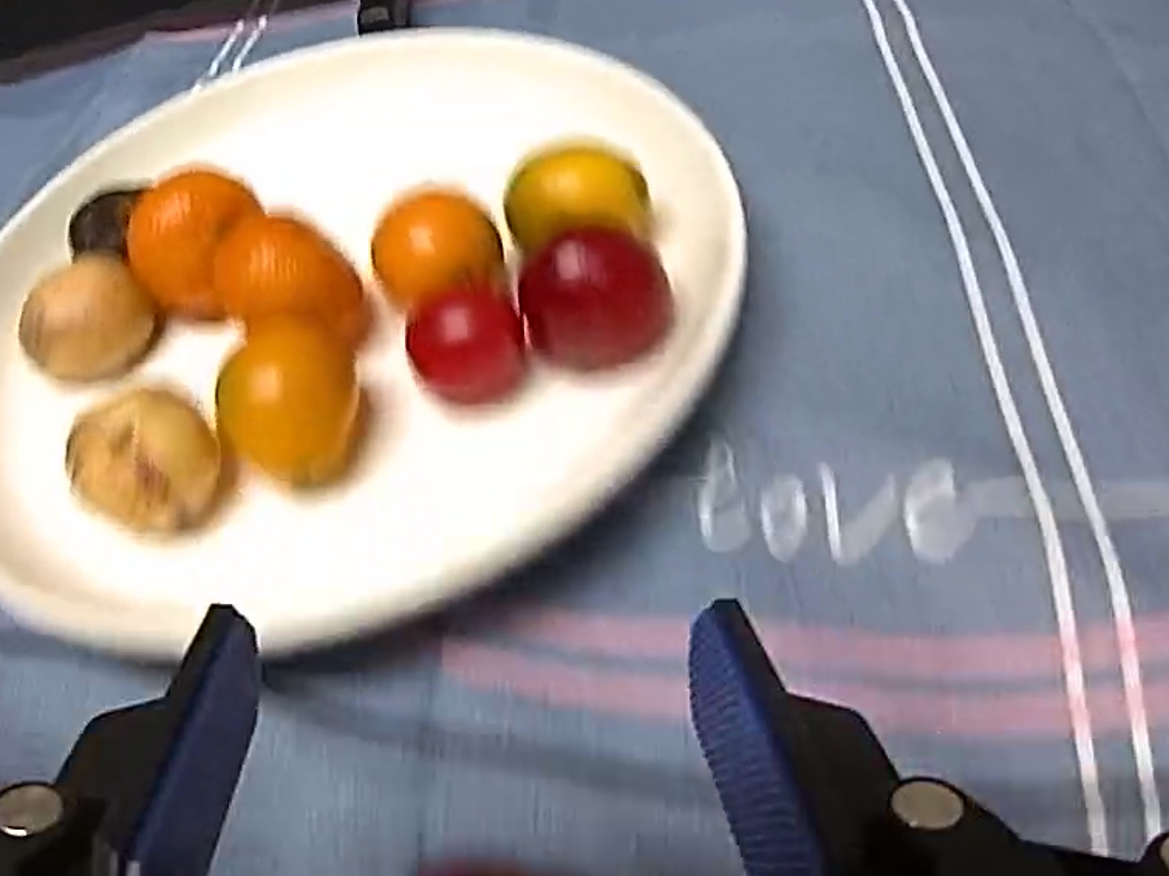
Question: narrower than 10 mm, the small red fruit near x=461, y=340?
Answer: no

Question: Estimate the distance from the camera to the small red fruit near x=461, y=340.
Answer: 238 mm

